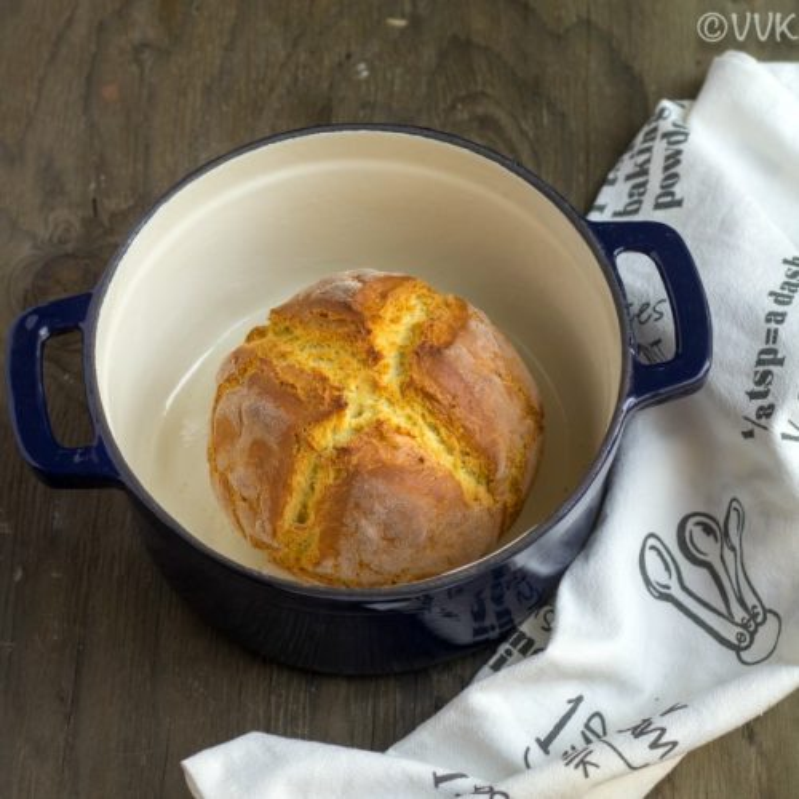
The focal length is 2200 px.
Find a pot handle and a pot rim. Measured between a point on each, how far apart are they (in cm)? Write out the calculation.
Pot handle: pixel (35, 400), depth ≈ 92.6 cm
Pot rim: pixel (395, 588), depth ≈ 87.6 cm
Difference across the image ≈ 16.9 cm
Depth difference = 92.6 − 87.6 = 5.0 cm
Straight-line distance = √(difference across the image² + depth difference²) = √(16.9² + 5.0²) = 17.6 cm
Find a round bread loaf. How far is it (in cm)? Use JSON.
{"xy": [374, 433], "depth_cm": 91.8}
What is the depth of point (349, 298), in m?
0.946
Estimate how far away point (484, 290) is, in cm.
105.5
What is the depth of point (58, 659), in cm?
98.2
